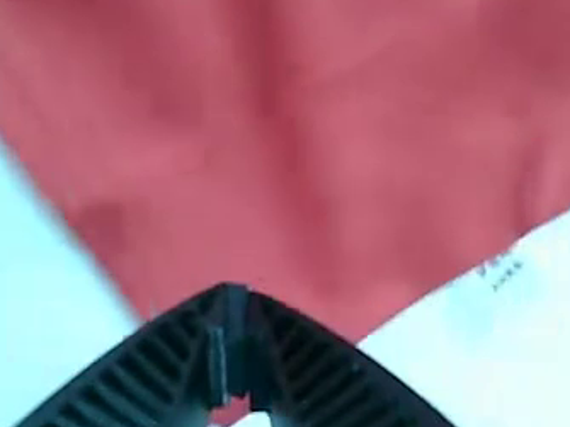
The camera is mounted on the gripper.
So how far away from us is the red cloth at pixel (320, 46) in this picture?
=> 16.4 centimetres
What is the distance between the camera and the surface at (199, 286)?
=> 18.7 centimetres
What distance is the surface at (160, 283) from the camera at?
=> 18.8 centimetres
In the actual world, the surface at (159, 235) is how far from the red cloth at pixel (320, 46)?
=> 5.9 centimetres
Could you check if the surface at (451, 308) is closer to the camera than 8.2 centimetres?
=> no
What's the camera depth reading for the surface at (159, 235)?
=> 18.4 centimetres
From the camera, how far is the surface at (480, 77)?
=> 16.4 centimetres
